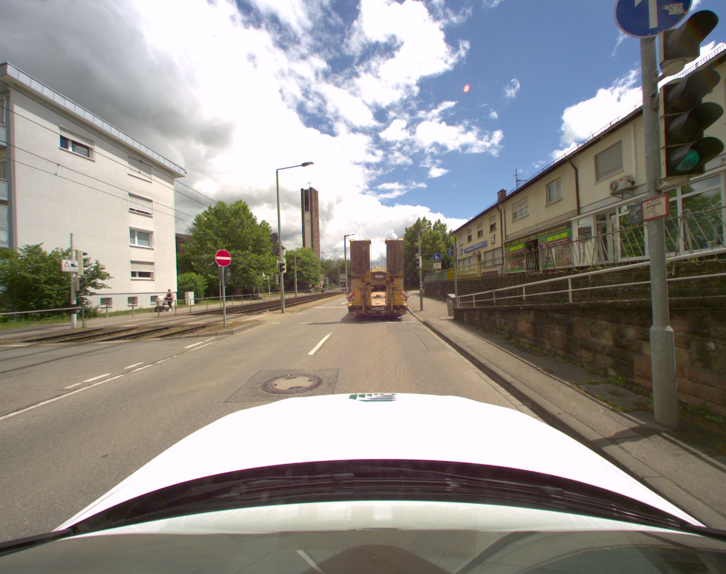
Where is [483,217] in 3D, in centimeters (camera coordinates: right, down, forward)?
(1188, -674, 2820)

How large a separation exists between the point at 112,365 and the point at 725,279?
438 inches

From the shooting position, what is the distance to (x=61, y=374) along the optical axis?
5.43 m

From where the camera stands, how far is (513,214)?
22.3 metres

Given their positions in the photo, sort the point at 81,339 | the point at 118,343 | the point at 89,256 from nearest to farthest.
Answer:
the point at 118,343
the point at 81,339
the point at 89,256

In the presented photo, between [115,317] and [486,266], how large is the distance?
95.9 feet

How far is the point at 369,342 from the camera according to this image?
25.2 feet

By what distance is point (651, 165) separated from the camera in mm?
2599

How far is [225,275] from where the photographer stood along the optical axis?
3584 cm

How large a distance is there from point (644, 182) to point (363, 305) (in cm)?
992

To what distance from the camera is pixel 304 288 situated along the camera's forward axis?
235 ft

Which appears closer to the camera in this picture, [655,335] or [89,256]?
[655,335]

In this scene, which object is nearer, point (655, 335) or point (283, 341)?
point (655, 335)

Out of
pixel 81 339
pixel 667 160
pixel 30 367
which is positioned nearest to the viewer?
pixel 667 160

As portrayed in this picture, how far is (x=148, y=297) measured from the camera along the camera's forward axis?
24.3 metres

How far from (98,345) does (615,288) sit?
13.5 m

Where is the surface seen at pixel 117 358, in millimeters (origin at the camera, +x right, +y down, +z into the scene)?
(-5455, 1566, 6583)

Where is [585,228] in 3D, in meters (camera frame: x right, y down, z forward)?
(11.69, -3.02, 14.86)

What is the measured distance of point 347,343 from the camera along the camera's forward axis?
765 centimetres

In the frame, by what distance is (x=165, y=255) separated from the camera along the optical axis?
2595cm

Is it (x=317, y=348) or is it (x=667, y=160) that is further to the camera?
(x=317, y=348)

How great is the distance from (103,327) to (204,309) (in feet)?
32.1

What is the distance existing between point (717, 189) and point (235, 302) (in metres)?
34.9
